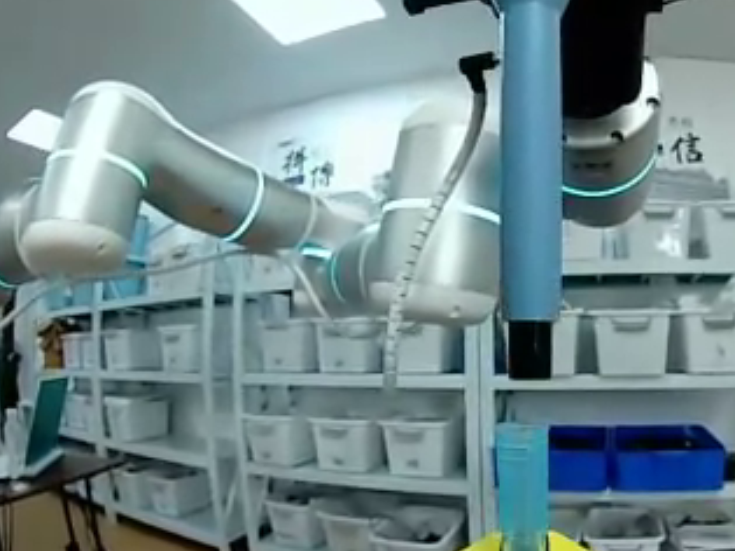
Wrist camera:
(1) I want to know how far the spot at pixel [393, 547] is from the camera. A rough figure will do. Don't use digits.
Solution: Five feet
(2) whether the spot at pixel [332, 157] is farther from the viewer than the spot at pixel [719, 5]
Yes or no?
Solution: Yes
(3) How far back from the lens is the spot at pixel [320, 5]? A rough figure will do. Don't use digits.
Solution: Seven feet
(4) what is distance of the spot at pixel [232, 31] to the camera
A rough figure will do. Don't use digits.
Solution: Eight feet
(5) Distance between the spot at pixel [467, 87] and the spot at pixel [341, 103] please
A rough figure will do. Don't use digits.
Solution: Three feet
